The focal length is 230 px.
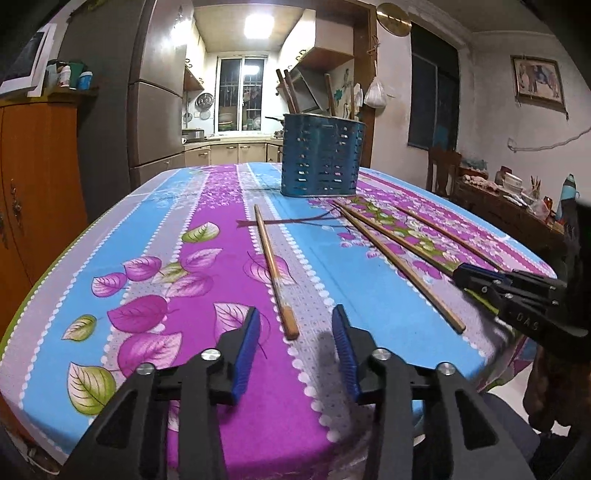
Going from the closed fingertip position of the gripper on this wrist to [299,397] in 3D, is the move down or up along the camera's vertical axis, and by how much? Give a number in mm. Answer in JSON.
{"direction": "down", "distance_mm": 34}

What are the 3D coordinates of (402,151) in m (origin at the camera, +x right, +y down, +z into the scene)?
(0.875, -0.815, 1.575)

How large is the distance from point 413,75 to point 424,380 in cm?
219.1

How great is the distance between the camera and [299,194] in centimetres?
37.3

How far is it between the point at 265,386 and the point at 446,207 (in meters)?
0.522

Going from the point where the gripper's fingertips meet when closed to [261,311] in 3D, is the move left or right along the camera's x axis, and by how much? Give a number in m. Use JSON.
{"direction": "left", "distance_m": 0.021}

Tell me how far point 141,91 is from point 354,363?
993mm

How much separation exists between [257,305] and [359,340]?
0.081m

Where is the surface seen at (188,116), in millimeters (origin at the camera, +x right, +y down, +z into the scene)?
(-1600, -2034, 2731)

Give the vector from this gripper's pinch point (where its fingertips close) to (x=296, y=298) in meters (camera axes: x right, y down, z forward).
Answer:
(0.002, -0.002, 0.026)

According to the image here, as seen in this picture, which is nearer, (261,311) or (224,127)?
(261,311)

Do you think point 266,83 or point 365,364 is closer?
point 365,364

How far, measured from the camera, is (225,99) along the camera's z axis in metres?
2.871

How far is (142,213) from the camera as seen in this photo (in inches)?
11.36

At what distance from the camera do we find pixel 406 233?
0.890 feet

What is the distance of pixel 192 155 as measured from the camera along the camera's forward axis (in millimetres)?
1584

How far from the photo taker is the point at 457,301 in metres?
0.153

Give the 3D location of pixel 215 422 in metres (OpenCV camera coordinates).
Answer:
(-0.022, 0.048, 0.048)

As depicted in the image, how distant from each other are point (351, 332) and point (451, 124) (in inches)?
102.64

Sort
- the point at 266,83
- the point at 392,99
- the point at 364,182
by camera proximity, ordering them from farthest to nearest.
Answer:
the point at 266,83 > the point at 392,99 > the point at 364,182

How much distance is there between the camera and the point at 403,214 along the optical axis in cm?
33.9

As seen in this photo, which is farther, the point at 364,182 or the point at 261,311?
the point at 364,182

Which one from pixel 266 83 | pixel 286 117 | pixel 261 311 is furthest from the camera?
pixel 266 83

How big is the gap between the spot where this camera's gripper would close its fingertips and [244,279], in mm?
57

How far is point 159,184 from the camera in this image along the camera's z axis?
1.502 ft

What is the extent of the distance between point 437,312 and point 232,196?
0.337 meters

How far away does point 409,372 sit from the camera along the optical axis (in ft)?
0.204
